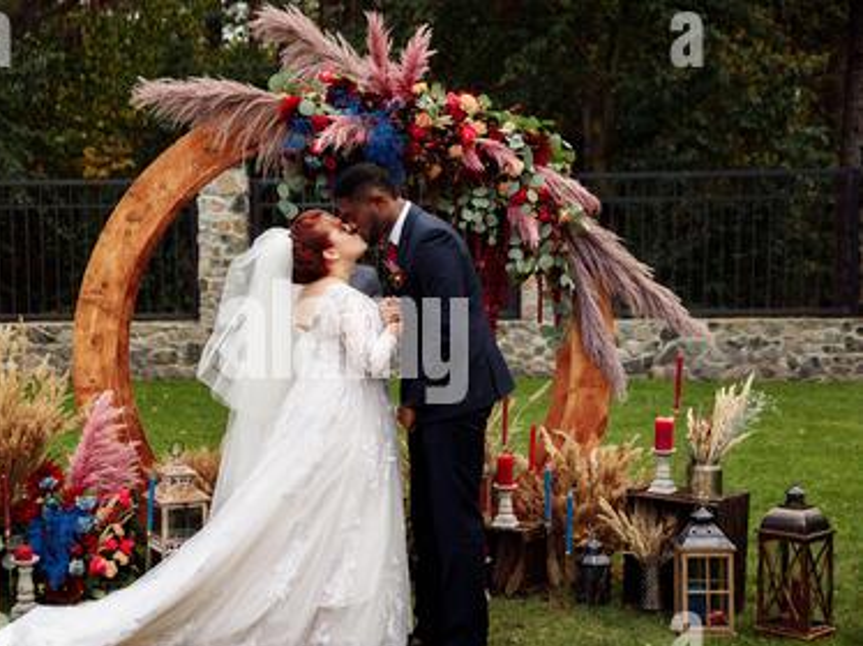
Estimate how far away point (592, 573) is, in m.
6.46
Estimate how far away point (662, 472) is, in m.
6.50
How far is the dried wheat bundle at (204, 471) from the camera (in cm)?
701.6
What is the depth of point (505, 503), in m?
6.60
